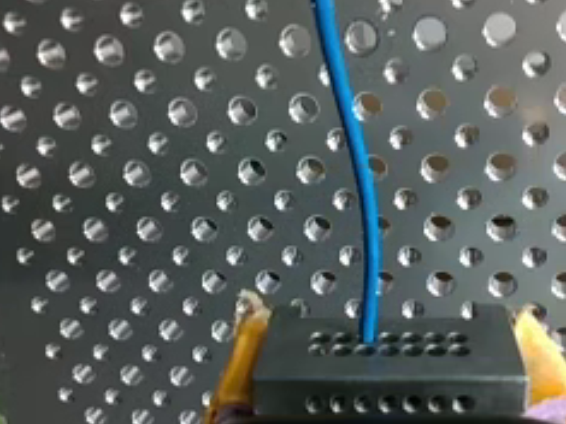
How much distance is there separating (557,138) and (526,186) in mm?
17

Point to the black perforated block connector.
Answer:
(393, 379)

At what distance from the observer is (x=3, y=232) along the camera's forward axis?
10.86 inches

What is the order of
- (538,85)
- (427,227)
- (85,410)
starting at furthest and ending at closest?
(85,410) → (427,227) → (538,85)

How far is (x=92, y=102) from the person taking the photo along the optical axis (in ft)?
0.806

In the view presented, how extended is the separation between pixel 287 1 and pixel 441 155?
64 millimetres

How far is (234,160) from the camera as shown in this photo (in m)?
0.240

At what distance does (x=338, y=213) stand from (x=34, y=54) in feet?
0.355

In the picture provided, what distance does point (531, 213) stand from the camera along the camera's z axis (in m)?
0.218

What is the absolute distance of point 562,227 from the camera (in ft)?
0.726

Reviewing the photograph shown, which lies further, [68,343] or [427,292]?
[68,343]

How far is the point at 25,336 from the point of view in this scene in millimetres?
292

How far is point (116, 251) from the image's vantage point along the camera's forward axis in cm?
26.6

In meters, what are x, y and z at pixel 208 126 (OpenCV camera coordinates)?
(-0.023, -0.027, 0.237)

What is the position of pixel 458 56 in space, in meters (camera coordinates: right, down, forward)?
(0.051, -0.045, 0.207)

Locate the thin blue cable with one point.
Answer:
(357,138)

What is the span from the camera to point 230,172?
24.2cm

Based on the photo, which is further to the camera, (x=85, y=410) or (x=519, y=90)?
(x=85, y=410)
